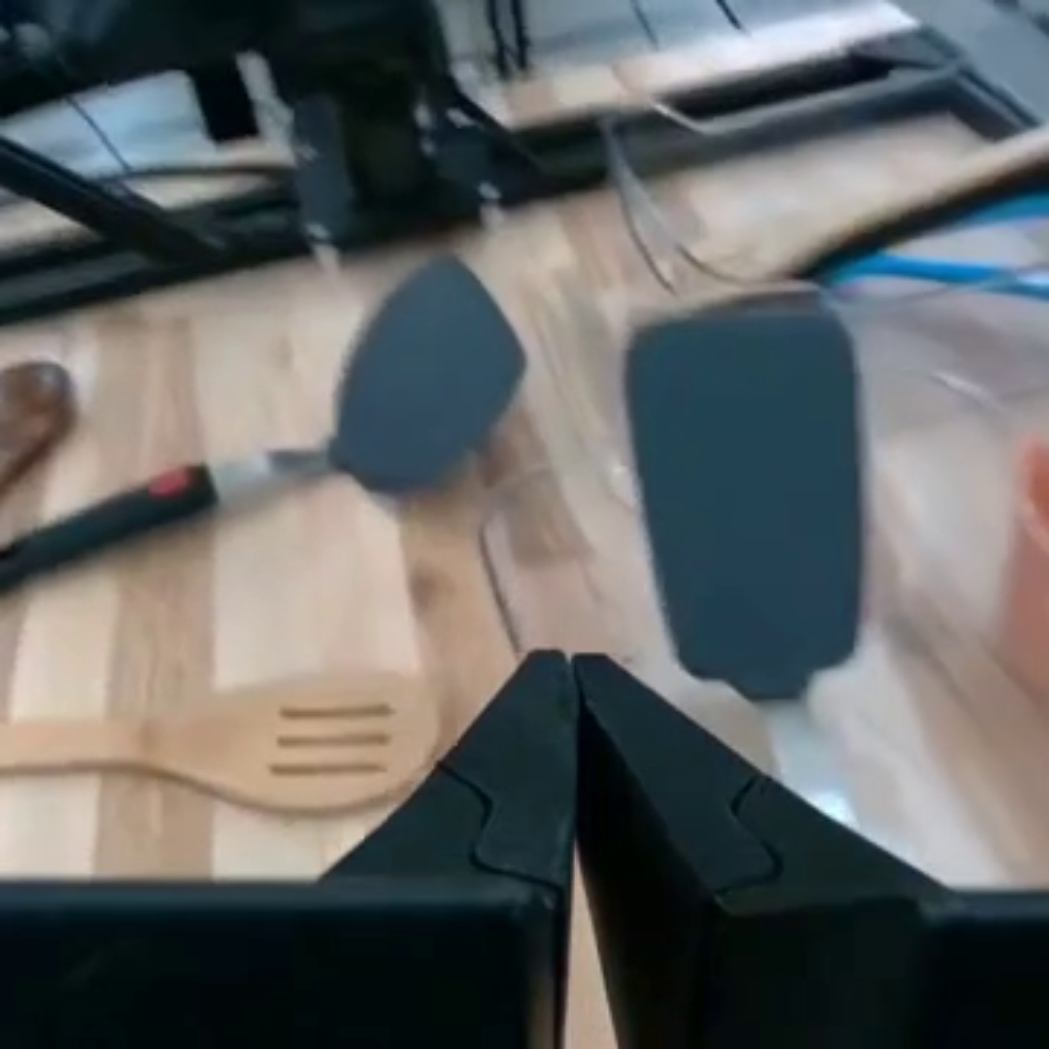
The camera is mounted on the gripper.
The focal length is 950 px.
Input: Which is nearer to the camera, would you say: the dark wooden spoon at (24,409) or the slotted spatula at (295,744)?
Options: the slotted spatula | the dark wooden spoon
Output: the slotted spatula
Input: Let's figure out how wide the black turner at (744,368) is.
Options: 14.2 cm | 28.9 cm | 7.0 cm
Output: 7.0 cm
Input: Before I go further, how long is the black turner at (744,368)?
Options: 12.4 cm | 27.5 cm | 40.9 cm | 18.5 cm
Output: 12.4 cm
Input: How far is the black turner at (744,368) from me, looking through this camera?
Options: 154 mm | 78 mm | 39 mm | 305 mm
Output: 305 mm
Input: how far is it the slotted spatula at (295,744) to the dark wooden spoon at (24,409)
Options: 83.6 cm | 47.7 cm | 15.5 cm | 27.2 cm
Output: 27.2 cm
